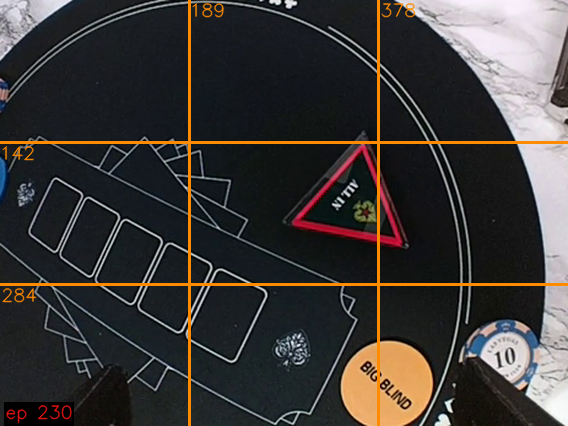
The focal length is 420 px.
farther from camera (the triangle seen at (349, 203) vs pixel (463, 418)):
the triangle seen at (349, 203)
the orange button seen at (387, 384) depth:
208 millimeters
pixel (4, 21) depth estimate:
332 millimeters
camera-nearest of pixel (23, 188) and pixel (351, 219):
pixel (351, 219)
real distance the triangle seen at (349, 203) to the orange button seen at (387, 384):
101 millimeters
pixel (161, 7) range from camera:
290 millimeters
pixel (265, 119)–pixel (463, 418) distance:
203 millimeters
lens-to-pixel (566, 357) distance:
196 millimeters
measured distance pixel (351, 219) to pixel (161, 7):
216 millimeters
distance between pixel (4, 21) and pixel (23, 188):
202 millimeters
